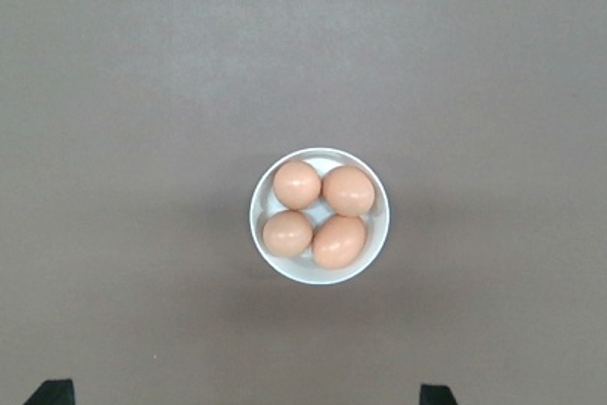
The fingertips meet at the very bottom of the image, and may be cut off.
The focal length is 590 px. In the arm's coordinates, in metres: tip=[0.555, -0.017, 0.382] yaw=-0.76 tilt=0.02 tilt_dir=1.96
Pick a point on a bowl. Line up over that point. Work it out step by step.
Bowl: pixel (320, 216)
Where the gripper would land: (280, 208)
Error right in the image ~ 0.036 m
Error up in the image ~ -0.010 m
Image right, in the arm's axes = (cos(yaw), sin(yaw)) = (cos(-0.76), sin(-0.76)) = (0.725, -0.689)
Image up, in the arm's axes = (-sin(yaw), cos(yaw)) = (0.689, 0.725)
Move = error right * image right + error up * image up = 0.036 * (0.725, -0.689) + (-0.010) * (0.689, 0.725) = (0.019, -0.032) m
Target = tip + move = (0.555, -0.017) + (0.019, -0.032) = (0.574, -0.049) m
Length of the move = sqrt(0.019**2 + (-0.032)**2) = 0.037 m
Lined up before the move (within 0.02 m)? 0.037 >= 0.02, so no
